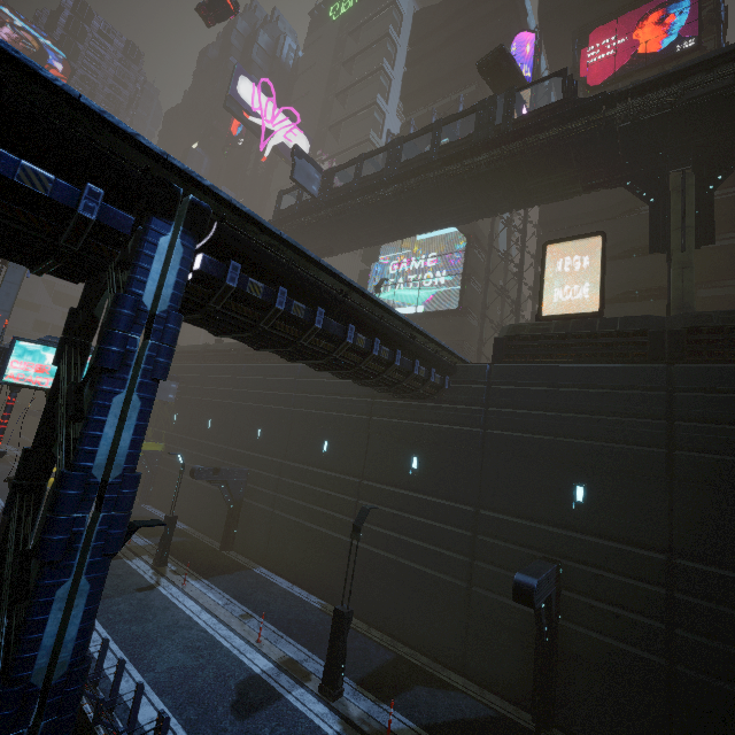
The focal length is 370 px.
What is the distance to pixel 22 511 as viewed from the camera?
702cm

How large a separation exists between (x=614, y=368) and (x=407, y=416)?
8.59m

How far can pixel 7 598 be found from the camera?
238 inches

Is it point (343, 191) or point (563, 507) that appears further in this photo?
point (343, 191)

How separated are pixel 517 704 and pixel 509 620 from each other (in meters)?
2.54

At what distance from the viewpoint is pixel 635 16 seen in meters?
25.2

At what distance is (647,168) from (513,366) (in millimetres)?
12054

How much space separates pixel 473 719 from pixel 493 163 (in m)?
23.6

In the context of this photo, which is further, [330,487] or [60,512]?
[330,487]

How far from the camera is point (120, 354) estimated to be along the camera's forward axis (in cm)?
625

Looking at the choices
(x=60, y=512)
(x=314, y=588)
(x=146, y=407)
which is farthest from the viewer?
(x=314, y=588)

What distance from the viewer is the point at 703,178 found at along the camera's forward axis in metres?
16.0

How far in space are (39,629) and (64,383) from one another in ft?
13.4

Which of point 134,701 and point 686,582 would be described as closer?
point 134,701

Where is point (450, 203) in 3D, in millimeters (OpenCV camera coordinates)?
(5253, -10326, 23188)

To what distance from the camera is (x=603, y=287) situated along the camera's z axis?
15328 millimetres

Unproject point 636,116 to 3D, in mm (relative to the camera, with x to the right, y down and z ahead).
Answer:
(11553, -10765, 15766)

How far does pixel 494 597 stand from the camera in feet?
44.4

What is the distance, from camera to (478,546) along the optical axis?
46.9 feet

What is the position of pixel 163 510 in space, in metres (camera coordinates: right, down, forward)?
(-16.17, 11.34, 29.16)

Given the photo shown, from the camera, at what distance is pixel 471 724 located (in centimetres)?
1125

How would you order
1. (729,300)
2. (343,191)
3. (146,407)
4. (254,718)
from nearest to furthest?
(146,407) < (254,718) < (729,300) < (343,191)

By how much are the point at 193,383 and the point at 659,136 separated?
33156 millimetres
